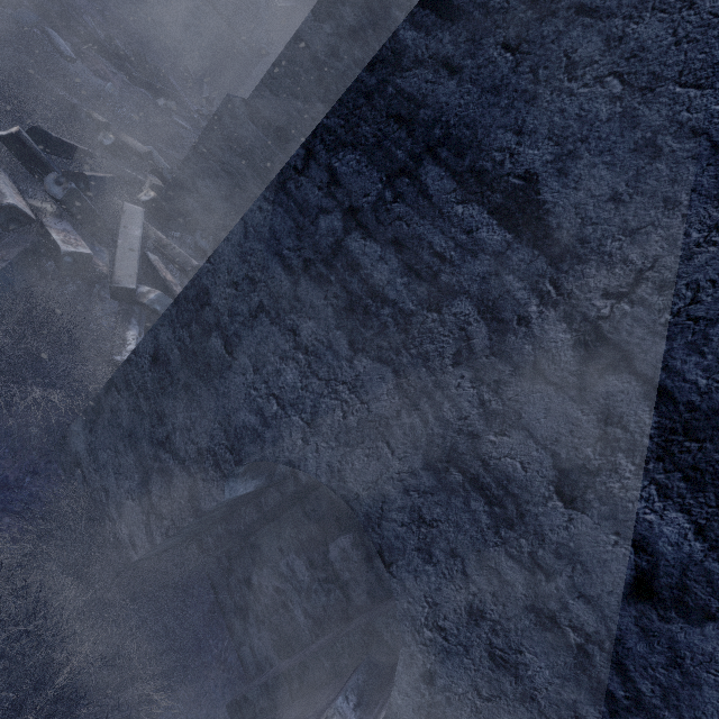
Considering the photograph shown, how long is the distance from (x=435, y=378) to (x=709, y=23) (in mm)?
1366

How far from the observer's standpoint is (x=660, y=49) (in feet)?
3.74

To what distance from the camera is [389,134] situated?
1.56 meters

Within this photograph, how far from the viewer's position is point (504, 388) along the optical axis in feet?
4.17

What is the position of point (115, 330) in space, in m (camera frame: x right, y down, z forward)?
(-2.29, -0.27, 3.36)

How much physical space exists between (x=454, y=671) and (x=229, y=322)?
178 cm

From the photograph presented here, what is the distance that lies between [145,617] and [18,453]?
1.42 meters

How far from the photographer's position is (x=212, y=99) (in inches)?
541

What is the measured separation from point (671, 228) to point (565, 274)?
0.30 m

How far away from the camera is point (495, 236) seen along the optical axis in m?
1.33

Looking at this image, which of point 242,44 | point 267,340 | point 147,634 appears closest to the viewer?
point 267,340

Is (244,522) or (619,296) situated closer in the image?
(619,296)

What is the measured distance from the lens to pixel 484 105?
1.38 meters

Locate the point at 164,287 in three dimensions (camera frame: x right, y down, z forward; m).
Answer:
(-2.29, -0.85, 4.23)

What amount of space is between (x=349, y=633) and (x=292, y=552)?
66cm

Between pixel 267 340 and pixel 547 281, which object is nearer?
pixel 547 281

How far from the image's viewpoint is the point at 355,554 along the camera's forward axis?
230cm

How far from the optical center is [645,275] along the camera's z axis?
111cm

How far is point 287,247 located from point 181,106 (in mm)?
12388

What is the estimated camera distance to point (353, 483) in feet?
4.96

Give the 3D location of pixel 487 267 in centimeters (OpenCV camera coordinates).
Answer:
(47, -34, 133)

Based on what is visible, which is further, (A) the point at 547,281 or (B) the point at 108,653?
(B) the point at 108,653

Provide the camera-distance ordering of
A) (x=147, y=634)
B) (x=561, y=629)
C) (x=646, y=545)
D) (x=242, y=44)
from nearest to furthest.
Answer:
1. (x=646, y=545)
2. (x=561, y=629)
3. (x=147, y=634)
4. (x=242, y=44)
